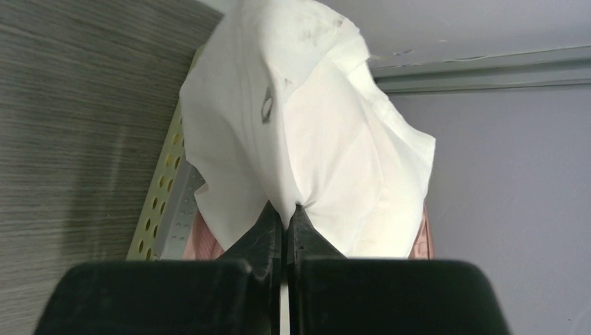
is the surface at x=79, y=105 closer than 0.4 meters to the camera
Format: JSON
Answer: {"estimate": true}
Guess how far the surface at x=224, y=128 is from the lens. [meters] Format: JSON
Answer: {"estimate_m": 0.139}
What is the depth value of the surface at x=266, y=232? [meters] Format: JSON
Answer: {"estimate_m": 0.100}
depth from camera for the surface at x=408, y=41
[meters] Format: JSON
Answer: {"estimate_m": 0.293}
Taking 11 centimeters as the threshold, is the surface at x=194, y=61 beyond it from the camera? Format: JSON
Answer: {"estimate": true}
